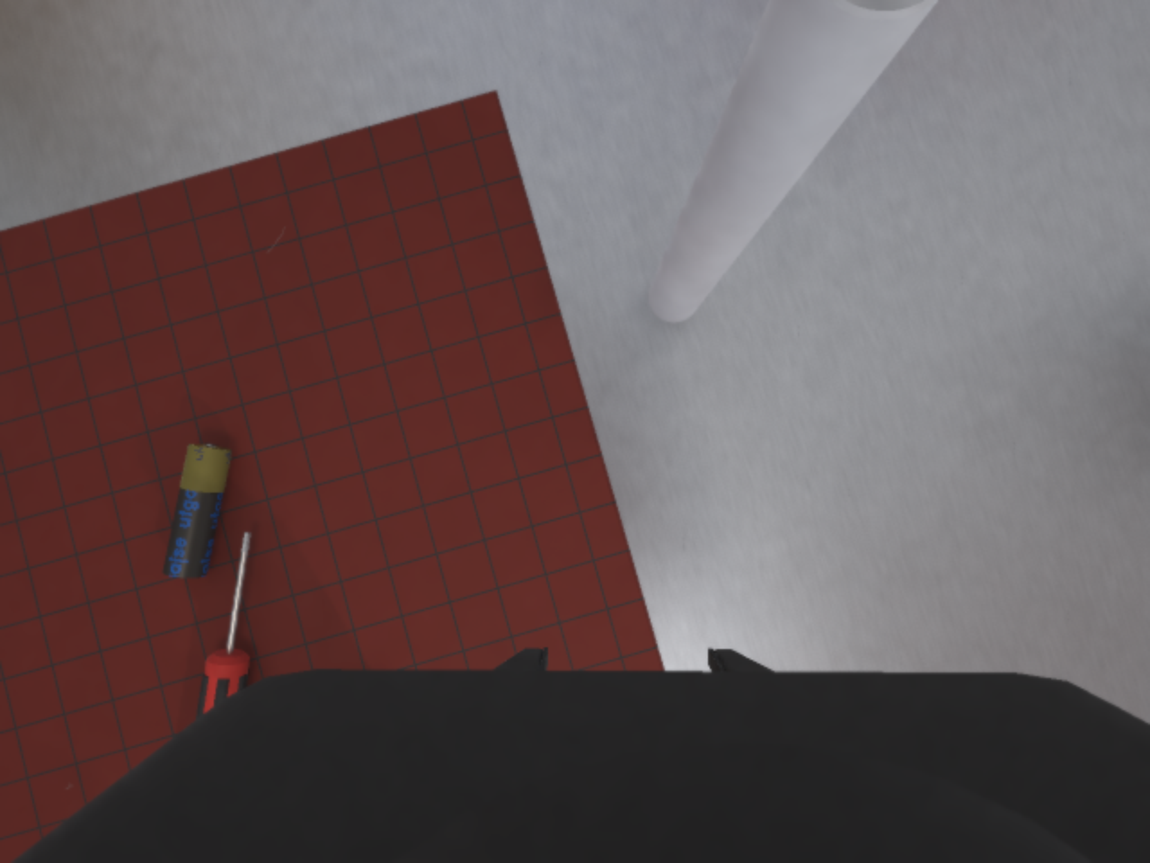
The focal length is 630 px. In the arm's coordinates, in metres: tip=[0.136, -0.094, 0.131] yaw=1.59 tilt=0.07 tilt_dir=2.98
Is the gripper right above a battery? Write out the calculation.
Battery: at (196, 511)
Spot straight below the gripper: (599, 543)
Offset right in the image: about -0.214 m
Offset up in the image: about 0.020 m
Image right, in the arm's axes = (cos(yaw), sin(yaw)) = (cos(1.59), sin(1.59)) = (-0.019, 1.000)
Image up, in the arm's axes = (-sin(yaw), cos(yaw)) = (-1.000, -0.019)
Move = offset right * image right + offset up * image up = -0.214 * (-0.019, 1.000) + 0.020 * (-1.000, -0.019) = (-0.016, -0.214) m
Goal = tip + move = (0.136, -0.094) + (-0.016, -0.214) = (0.120, -0.308) m
Distance to move = sqrt((-0.016)^2 + (-0.214)^2) = 0.215 m
Lined up (within 0.02 m)? 0.215 >= 0.02, so no
